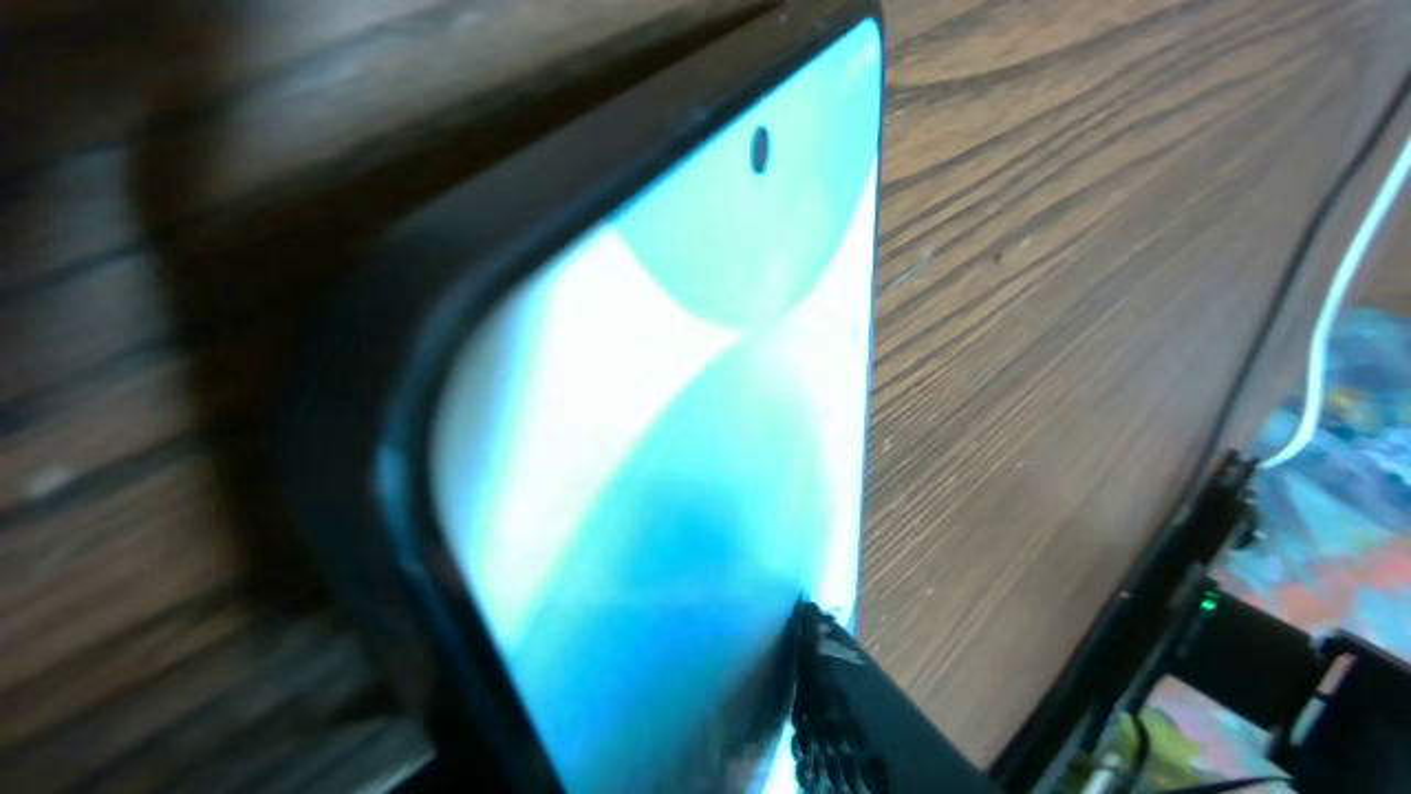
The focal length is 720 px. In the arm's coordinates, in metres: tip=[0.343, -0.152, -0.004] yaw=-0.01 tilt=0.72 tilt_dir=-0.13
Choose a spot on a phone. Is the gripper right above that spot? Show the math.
Phone: at (576, 417)
Going straight down, the gripper lands at: (700, 651)
Offset right in the image ≈ -0.020 m
Offset up in the image ≈ 0.050 m
Image right, in the arm's axes = (cos(yaw), sin(yaw)) = (cos(-0.01), sin(-0.01)) = (1.000, -0.010)
Image up, in the arm's axes = (-sin(yaw), cos(yaw)) = (0.010, 1.000)
Move = offset right × image right + offset up × image up = -0.020 × (1.000, -0.010) + 0.050 × (0.010, 1.000) = (-0.019, 0.050) m
Target = tip + move = (0.343, -0.152) + (-0.019, 0.050) = (0.324, -0.102) m
Length of the move = √((-0.019)² + 0.050²) = 0.053 m
Lined up (within 0.02 m)? 0.053 ≥ 0.02, so no
